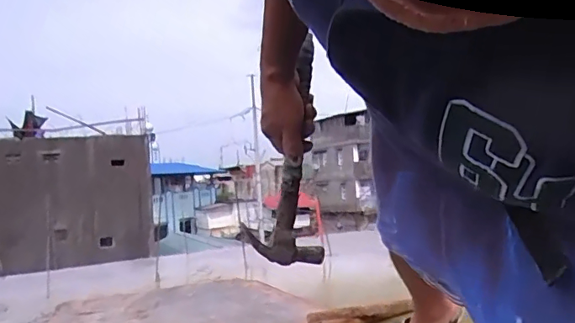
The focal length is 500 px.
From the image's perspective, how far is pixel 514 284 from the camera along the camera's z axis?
47.0 centimetres

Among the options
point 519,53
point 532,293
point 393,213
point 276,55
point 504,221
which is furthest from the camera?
point 393,213

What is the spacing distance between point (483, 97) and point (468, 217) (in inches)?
12.84

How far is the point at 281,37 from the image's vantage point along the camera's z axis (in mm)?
662

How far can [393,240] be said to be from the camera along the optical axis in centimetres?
81.4

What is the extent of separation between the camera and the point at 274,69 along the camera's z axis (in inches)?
26.44

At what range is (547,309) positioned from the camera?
0.434 meters

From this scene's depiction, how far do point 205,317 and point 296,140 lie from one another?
1.953 m

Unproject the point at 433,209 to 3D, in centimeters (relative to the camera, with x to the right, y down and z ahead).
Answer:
(18.4, 6.1, 63.3)

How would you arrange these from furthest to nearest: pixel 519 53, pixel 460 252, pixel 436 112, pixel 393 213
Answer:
pixel 393 213 → pixel 460 252 → pixel 436 112 → pixel 519 53

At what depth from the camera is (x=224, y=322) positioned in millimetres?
2452

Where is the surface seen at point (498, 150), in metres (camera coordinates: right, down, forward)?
(0.107, -0.005, 0.255)

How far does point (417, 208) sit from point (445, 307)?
22.86 inches

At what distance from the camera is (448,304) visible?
115.7 cm

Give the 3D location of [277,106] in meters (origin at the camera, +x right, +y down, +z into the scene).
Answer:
(-0.013, -0.075, 0.686)

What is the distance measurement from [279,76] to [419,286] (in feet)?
2.243

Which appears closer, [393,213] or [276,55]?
[276,55]

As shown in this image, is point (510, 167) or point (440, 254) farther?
point (440, 254)

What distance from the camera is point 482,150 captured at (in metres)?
0.265

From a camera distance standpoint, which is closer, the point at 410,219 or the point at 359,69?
the point at 359,69

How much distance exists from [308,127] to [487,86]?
472 millimetres

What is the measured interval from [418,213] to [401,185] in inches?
1.90

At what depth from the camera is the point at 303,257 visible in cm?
72.3
